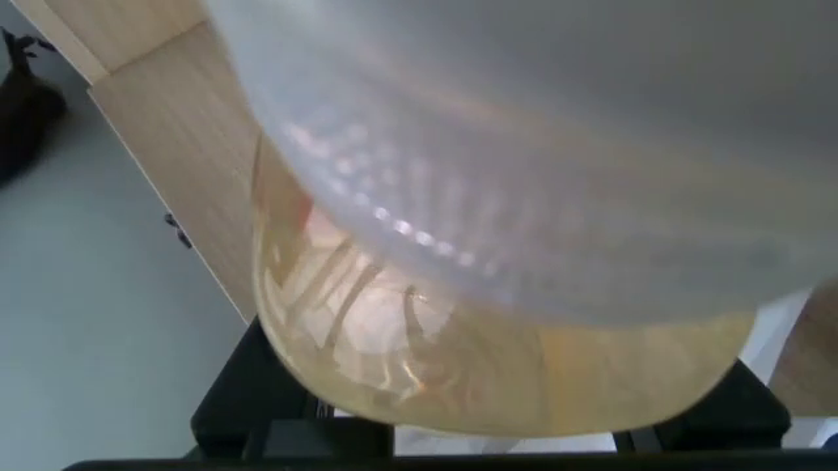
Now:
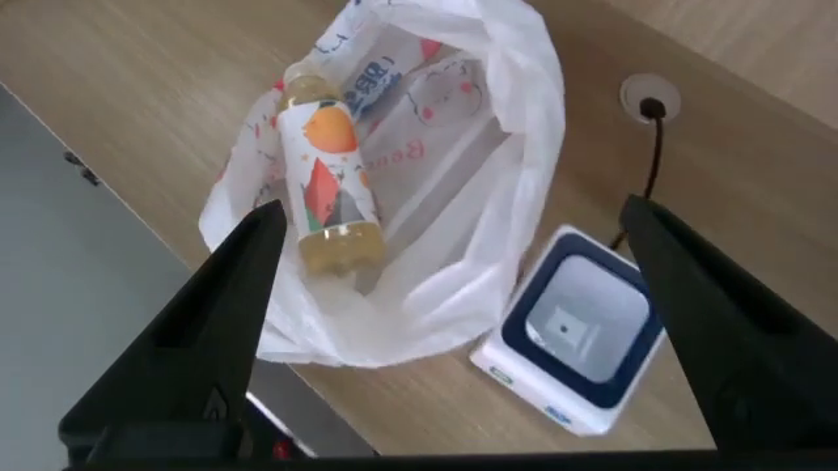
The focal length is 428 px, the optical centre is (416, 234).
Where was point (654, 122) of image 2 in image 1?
out of view
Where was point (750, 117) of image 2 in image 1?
out of view
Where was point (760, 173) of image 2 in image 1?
out of view
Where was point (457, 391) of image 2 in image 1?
out of view
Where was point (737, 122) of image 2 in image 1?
out of view
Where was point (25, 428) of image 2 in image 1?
out of view
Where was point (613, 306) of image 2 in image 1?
out of view
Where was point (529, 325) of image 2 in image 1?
out of view
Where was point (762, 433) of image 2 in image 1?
on the gripper
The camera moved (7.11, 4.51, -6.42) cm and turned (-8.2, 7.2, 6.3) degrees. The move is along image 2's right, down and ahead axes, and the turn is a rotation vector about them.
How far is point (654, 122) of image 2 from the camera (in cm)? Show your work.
Match in image 1: out of view, so can't triangulate
Depth by eye ≈ 40.1 cm
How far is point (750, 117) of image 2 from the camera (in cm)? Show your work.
Match in image 1: out of view, so can't triangulate
Depth by eye ≈ 40.1 cm
